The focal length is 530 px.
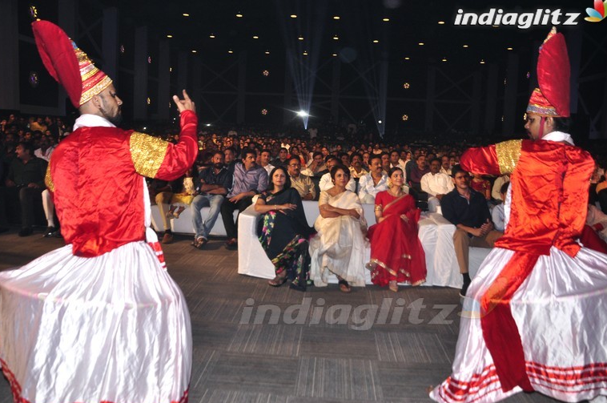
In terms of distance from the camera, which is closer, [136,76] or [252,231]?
[252,231]

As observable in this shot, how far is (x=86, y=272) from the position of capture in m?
2.14

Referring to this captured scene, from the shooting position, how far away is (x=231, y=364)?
3163 mm

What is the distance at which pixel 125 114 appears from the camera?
1818cm

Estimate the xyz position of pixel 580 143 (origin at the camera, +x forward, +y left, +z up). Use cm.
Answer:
(1257, -665, 140)

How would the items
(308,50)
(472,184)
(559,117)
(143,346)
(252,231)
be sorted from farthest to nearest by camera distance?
1. (308,50)
2. (472,184)
3. (252,231)
4. (559,117)
5. (143,346)

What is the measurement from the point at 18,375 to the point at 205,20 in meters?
17.1

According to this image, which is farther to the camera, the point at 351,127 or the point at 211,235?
the point at 351,127

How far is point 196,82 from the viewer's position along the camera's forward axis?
94.3 ft

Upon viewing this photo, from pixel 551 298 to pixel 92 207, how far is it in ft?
6.66

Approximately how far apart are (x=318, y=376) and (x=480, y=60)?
929 inches

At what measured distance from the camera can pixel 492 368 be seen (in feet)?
8.05

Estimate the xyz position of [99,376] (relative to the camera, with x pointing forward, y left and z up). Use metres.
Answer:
(2.06, 0.79, -0.68)

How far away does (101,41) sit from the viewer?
16.3 m

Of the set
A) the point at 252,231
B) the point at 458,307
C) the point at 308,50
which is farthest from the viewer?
the point at 308,50

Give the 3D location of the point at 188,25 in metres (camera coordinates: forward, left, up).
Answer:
(18.74, 4.08, 6.25)

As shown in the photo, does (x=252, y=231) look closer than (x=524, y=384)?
No

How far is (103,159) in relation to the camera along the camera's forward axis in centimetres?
209

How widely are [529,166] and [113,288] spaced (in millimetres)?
1889

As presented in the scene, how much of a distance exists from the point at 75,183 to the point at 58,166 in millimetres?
93

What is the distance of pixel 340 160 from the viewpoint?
7801mm

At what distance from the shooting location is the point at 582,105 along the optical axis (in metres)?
14.0

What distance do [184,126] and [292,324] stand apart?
2075 mm
